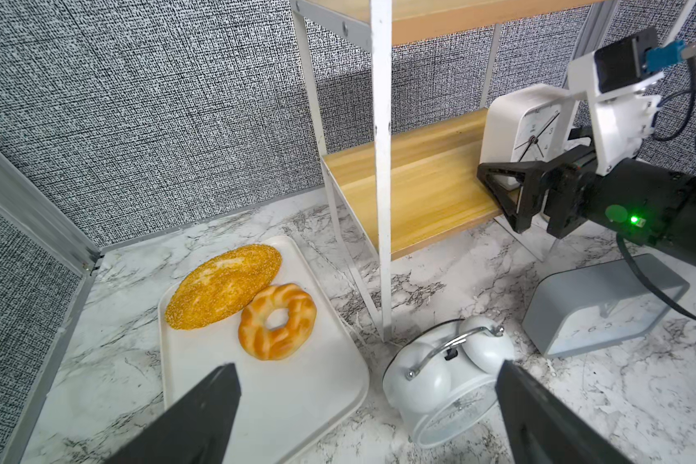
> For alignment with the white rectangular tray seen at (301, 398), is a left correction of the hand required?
yep
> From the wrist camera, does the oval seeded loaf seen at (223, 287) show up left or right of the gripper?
Left, no doubt.
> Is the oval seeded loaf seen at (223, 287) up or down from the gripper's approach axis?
To aim directly at the oval seeded loaf seen at (223, 287), the end effector must shift, in its own frame, down.
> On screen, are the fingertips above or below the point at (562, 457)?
In the shot, the fingertips are above the point at (562, 457).
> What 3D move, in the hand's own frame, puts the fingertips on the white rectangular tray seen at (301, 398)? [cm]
It's 7.2 cm left, 22.8 cm down and 13.6 cm forward.
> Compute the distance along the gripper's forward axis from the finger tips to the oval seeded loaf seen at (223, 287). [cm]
23.8 cm in the pointing direction.
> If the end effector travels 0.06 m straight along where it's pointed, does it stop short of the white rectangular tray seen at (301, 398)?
yep
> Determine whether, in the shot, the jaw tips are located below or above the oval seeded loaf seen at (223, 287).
The jaw tips appear below the oval seeded loaf seen at (223, 287) in the shot.
